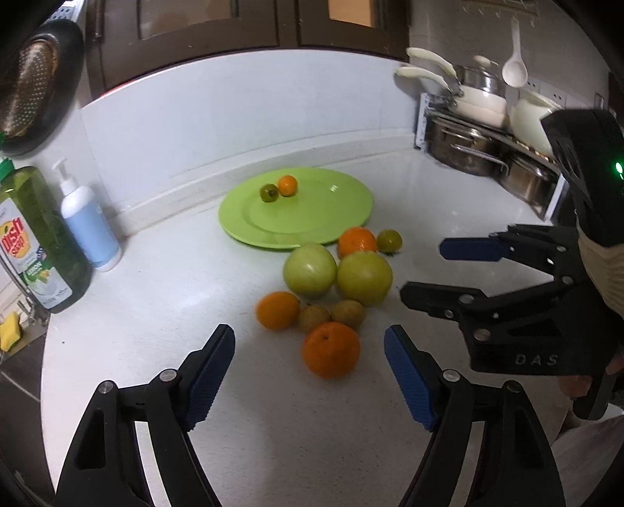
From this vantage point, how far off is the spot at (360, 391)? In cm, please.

It's about 16.5 cm away.

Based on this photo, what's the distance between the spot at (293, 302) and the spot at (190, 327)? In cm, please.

Approximately 10.8 cm.

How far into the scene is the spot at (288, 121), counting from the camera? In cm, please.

Somewhere near 38.8 cm.

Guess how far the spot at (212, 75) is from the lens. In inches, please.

The camera is 10.5 in from the spot at (212, 75).

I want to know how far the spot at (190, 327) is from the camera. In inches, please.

I'd estimate 8.3 in.

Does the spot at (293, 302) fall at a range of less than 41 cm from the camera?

yes

